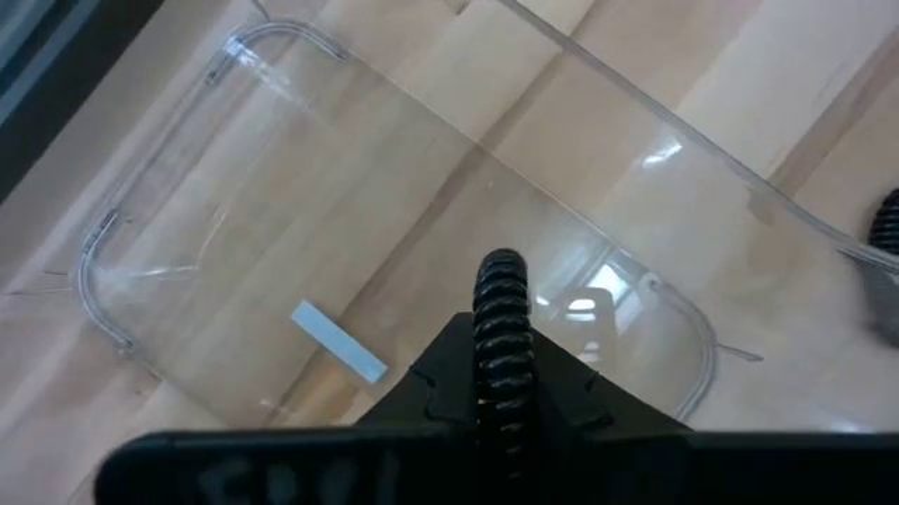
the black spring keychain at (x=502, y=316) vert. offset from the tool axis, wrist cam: Up by 17 mm
